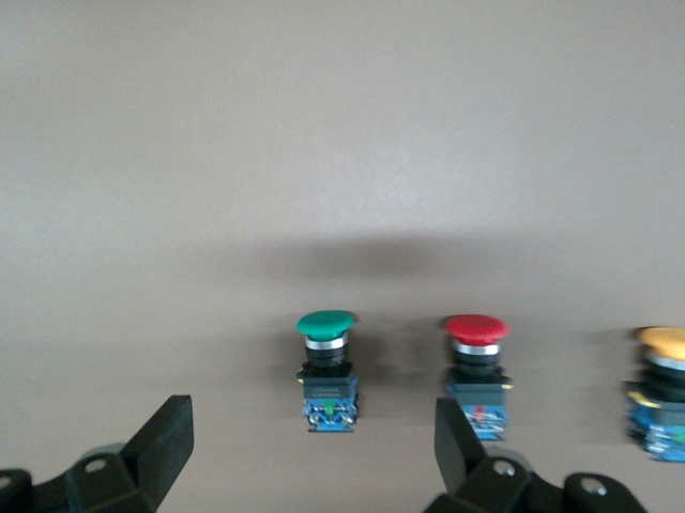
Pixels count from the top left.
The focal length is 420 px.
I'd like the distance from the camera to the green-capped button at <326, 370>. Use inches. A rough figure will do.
11 inches

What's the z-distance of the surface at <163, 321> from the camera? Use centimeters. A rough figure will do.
31 centimeters

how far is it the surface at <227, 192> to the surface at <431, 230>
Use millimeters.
148 millimeters

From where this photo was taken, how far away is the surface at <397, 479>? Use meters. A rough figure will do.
0.31 meters

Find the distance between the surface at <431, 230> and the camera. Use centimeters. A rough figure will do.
29 centimeters

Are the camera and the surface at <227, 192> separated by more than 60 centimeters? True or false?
False

